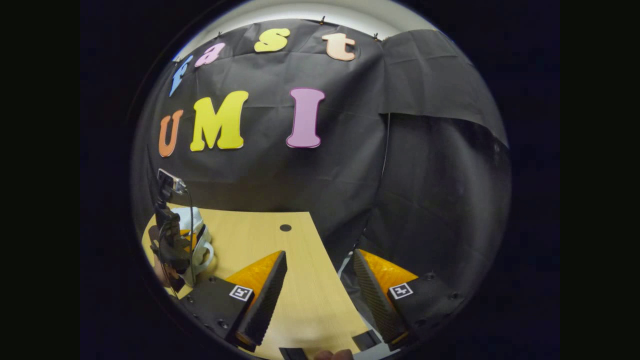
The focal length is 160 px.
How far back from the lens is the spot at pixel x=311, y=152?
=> 77.8 cm from the camera.
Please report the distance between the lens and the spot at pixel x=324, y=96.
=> Around 66.4 cm.
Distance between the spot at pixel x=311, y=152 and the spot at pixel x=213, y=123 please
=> They're about 52.2 cm apart.
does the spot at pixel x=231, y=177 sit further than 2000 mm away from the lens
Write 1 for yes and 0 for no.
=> 0
